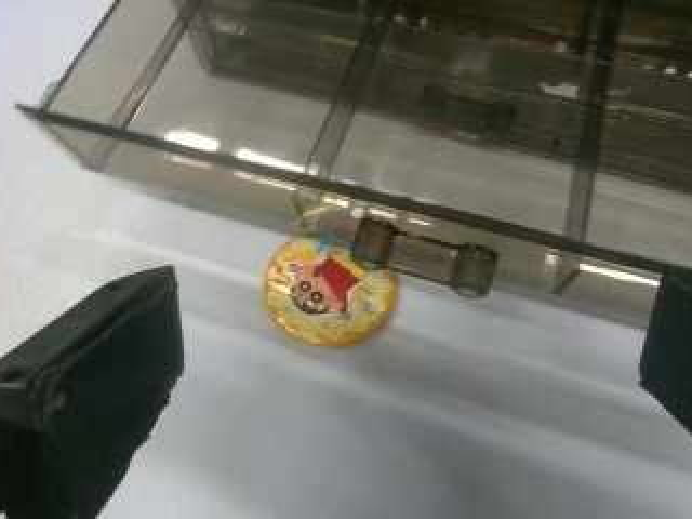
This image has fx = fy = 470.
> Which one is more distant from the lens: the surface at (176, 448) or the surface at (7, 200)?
The surface at (7, 200).
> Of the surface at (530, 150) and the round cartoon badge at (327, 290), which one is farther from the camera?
The surface at (530, 150).
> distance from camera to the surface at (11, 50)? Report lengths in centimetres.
22.8 cm.
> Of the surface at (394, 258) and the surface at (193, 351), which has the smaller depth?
The surface at (394, 258).
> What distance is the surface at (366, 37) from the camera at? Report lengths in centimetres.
16.0 cm.
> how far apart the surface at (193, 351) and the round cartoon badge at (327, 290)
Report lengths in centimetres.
4.8 cm.
